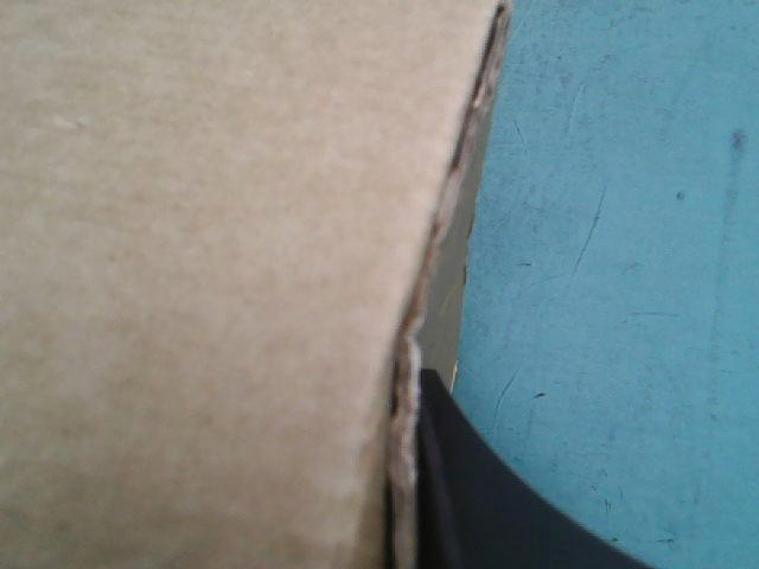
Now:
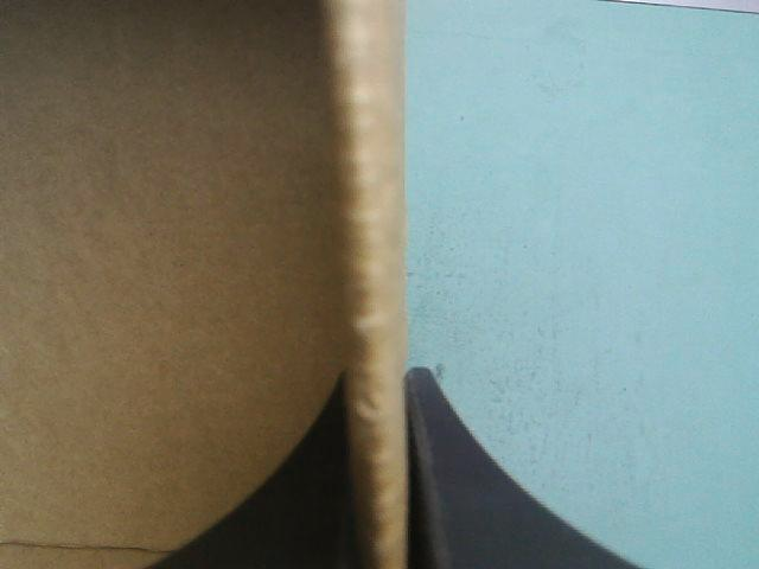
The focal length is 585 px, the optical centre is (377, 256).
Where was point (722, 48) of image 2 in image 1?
out of view
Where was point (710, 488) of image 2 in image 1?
out of view
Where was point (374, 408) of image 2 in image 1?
moved
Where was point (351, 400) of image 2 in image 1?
on the gripper
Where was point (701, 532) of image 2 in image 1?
out of view
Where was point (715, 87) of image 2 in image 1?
out of view
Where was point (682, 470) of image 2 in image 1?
out of view
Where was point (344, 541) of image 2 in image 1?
on the gripper
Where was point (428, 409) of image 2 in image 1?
on the gripper
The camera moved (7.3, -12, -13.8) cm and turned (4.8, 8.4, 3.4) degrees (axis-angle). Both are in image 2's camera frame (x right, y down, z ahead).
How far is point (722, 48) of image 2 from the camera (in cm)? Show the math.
In image 1: out of view, so can't triangulate
Estimated depth: about 51.4 cm
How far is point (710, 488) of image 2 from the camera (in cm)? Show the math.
In image 1: out of view, so can't triangulate
Estimated depth: about 39.9 cm
